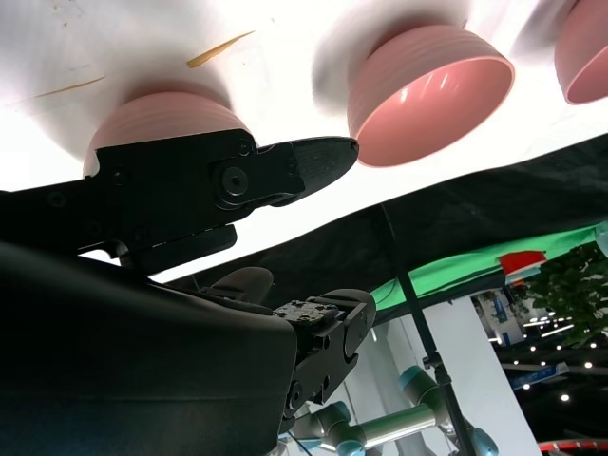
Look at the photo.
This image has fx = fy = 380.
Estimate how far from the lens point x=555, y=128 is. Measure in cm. Approximately 53.3 cm
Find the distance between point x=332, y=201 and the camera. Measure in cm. Approximately 53.1 cm
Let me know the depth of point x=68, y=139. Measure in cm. Approximately 25.2 cm
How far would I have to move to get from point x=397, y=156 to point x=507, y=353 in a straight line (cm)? Approximately 532.5 cm
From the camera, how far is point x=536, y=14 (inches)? Approximately 11.5 in
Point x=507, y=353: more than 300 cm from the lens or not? Yes
